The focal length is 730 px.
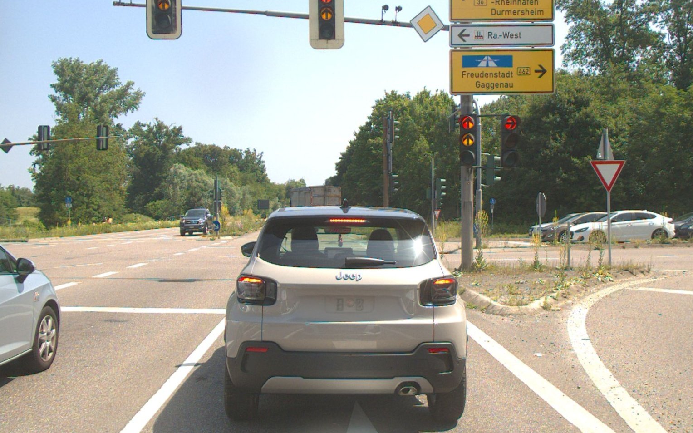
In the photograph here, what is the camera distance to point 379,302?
4.94 m

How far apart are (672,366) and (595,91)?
56.5 metres

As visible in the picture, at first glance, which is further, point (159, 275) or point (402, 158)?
point (402, 158)

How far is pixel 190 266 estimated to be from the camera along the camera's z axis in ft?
65.4

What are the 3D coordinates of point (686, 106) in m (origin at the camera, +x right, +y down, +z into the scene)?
(23.78, -7.34, 51.11)

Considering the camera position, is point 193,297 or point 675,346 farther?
point 193,297

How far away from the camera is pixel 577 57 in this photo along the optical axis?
248 feet

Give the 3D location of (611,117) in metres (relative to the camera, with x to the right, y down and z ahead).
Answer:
(19.95, -7.12, 55.21)

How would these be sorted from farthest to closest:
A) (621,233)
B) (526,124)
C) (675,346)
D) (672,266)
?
(526,124), (621,233), (672,266), (675,346)

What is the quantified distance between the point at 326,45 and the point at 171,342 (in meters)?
9.69

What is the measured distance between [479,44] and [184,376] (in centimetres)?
1213

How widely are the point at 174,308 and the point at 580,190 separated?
47.0m

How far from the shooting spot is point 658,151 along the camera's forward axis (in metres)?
51.7

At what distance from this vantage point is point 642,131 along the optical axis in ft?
172

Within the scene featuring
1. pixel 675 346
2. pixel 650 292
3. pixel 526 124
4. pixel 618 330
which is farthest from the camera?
pixel 526 124

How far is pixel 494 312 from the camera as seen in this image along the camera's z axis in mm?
11289

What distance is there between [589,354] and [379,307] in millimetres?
4037

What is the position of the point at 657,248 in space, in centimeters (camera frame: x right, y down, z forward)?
(1114, 111, 2623)

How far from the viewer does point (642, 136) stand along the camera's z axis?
55662 mm

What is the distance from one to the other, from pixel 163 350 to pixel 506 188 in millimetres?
53865

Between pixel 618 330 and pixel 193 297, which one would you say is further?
pixel 193 297

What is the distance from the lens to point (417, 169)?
223ft

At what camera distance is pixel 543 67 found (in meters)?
16.7
